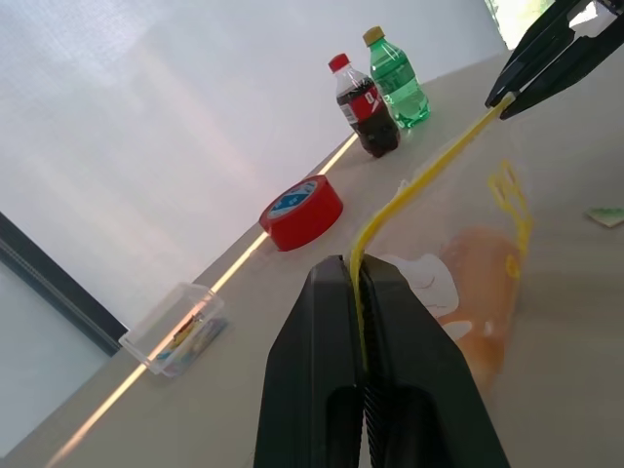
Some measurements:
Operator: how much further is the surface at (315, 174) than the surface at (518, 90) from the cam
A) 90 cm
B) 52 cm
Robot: B
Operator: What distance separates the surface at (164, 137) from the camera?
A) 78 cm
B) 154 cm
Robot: A
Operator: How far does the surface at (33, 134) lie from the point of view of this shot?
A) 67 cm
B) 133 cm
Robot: A
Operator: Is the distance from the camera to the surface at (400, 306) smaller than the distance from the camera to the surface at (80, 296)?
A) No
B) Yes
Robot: B
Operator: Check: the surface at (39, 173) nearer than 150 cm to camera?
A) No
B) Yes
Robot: B
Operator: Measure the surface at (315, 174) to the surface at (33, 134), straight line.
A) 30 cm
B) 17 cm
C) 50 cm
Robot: C
